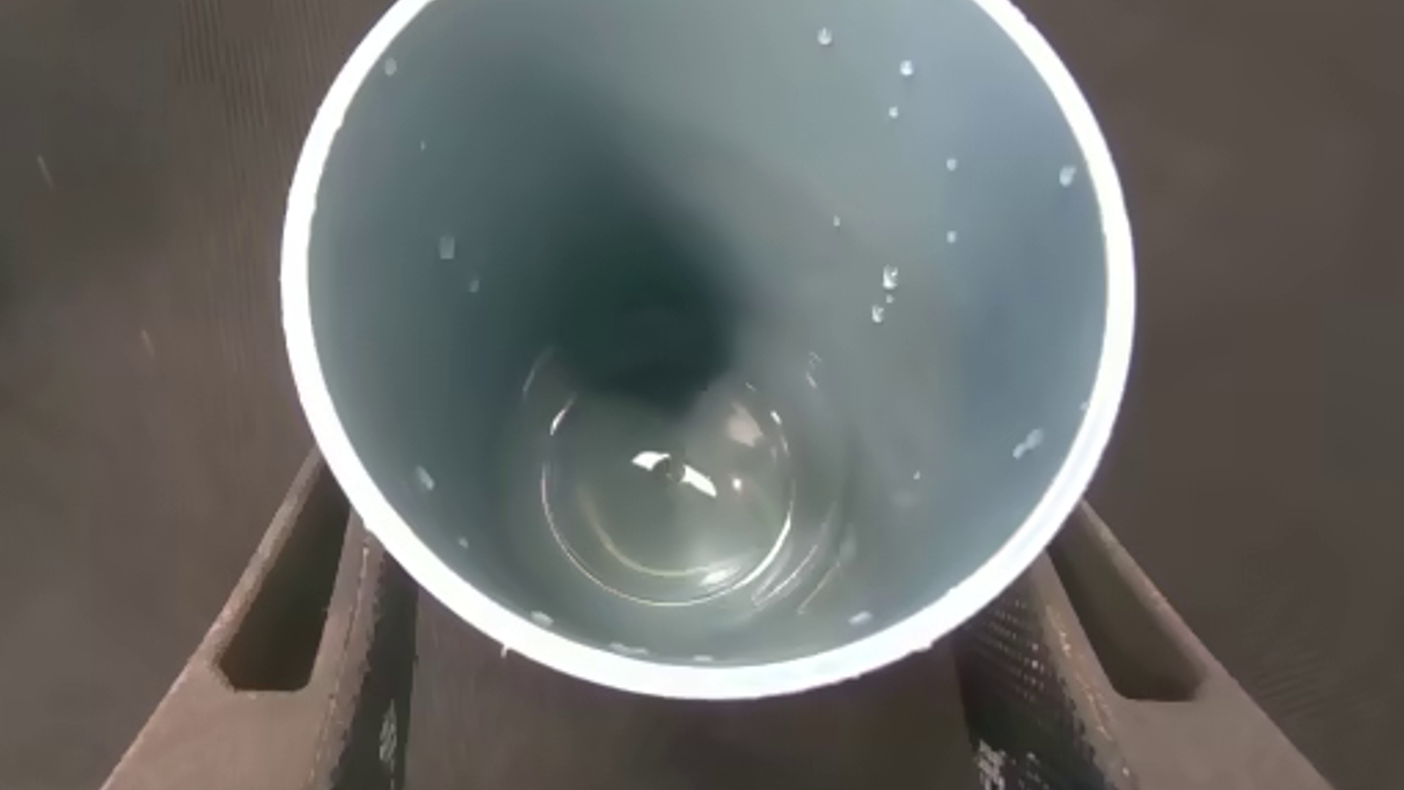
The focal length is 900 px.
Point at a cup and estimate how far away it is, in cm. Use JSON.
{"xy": [700, 116], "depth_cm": 11.7}
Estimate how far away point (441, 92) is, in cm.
9.6
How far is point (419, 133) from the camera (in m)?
0.096
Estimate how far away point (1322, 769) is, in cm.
17.3
